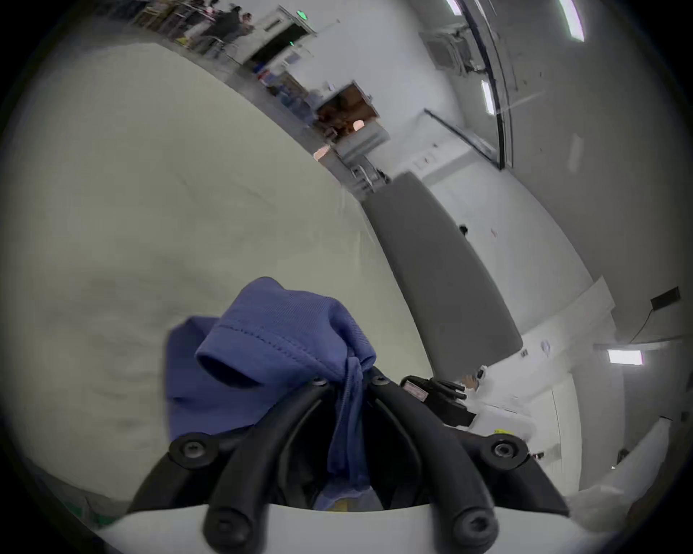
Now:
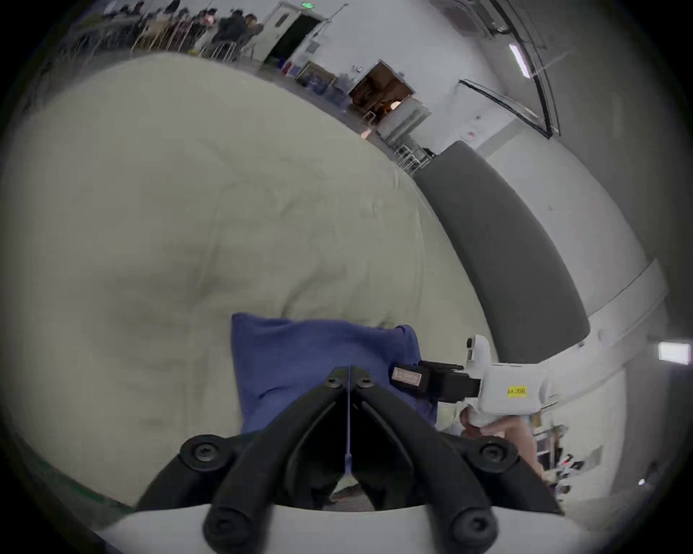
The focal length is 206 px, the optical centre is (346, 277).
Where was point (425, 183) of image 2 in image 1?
[370, 207]
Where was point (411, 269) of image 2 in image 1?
[338, 296]
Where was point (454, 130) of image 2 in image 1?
[410, 156]
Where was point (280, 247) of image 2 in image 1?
[210, 279]
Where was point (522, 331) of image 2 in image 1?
[456, 350]
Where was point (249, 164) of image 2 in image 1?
[192, 193]
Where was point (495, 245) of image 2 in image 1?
[431, 270]
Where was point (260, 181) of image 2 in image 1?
[199, 211]
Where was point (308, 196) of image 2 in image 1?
[242, 227]
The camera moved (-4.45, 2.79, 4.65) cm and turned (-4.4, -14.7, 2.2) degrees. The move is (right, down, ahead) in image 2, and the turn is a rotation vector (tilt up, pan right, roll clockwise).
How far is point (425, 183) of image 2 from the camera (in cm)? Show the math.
Same point in image 1: (370, 207)
Lens distortion: too large to triangulate
Depth by eye ≈ 132.9 cm
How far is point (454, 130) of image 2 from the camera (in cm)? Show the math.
Same point in image 1: (410, 156)
Lens distortion: too large to triangulate
Depth by eye ≈ 601.9 cm
